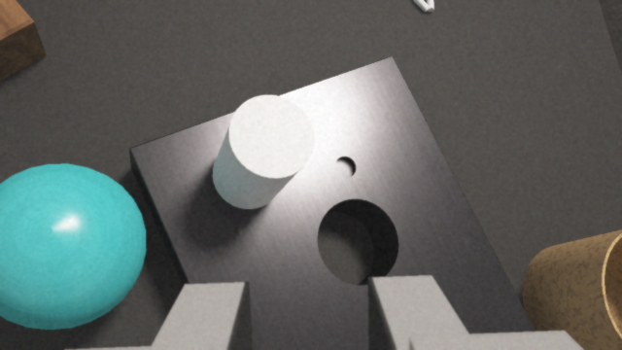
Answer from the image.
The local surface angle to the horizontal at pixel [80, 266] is 30 degrees.
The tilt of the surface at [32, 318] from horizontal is 64 degrees.
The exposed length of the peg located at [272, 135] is 48 mm.
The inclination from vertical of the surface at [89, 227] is 67 degrees.
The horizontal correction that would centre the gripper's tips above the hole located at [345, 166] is 81 mm.
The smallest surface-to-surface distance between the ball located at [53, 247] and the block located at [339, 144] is 6 mm.
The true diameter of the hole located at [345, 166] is 10 mm.
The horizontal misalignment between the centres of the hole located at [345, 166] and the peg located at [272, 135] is 44 mm.
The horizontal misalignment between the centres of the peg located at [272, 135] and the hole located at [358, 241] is 54 mm.
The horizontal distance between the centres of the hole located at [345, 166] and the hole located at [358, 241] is 33 mm.
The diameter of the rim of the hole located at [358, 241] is 37 mm.
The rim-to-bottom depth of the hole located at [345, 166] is 4 mm.
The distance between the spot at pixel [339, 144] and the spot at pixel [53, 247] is 121 mm.
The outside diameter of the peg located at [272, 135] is 29 mm.
